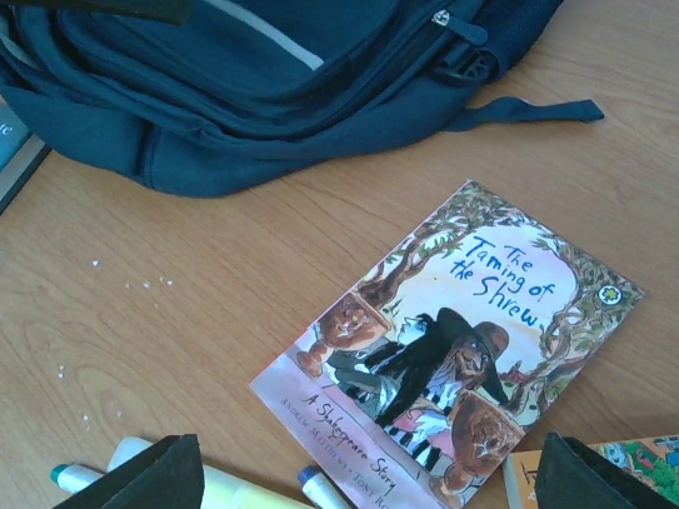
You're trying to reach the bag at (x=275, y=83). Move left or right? left
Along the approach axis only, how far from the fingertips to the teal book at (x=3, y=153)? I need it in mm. ~273mm
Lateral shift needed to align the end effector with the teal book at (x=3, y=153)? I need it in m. 0.26m left
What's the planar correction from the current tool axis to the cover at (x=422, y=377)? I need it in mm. 29mm right; 90mm down
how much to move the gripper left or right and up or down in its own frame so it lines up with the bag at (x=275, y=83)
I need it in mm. 62mm left; 55mm up
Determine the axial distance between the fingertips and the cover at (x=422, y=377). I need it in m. ~0.15m
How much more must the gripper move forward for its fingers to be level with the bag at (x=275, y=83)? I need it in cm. ~27cm
